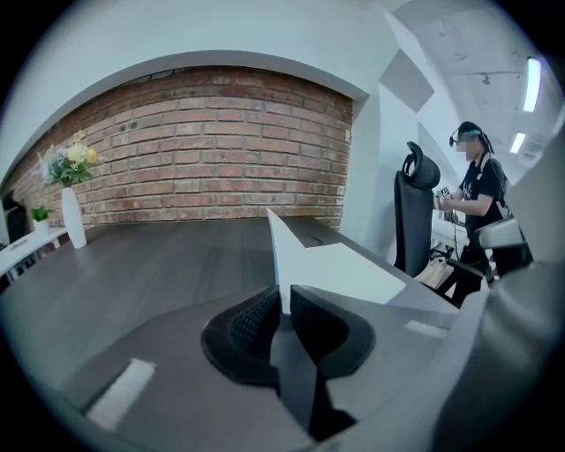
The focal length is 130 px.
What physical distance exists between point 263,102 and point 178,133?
0.372 m

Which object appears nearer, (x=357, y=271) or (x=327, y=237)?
(x=357, y=271)

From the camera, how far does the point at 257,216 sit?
59.8 centimetres

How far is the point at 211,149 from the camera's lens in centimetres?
45.4

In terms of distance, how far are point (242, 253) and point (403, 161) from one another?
2.724ft

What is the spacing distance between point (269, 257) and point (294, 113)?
61.0 centimetres

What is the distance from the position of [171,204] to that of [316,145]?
0.705m

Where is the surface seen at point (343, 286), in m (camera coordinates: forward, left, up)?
(0.214, -0.105, -0.111)

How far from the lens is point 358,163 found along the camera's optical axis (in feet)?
1.944

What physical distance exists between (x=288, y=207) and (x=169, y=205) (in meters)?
0.537

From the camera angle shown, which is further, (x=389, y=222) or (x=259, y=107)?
(x=389, y=222)

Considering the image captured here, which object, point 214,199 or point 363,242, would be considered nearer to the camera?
point 214,199

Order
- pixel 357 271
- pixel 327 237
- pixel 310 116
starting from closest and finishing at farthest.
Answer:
pixel 357 271, pixel 327 237, pixel 310 116

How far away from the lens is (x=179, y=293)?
17.4 cm

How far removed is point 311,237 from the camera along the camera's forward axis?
438 millimetres

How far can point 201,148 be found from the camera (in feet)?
1.445

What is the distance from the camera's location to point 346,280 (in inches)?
9.08

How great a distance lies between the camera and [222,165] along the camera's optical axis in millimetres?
488

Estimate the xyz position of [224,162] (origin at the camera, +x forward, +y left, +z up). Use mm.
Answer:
(487, 245, 250)

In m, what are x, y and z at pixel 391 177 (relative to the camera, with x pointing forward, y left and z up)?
(0.516, -0.506, 0.225)

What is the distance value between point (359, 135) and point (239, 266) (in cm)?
77.8

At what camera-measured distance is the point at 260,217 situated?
0.605 m

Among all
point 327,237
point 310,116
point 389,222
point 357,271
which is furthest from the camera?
point 389,222
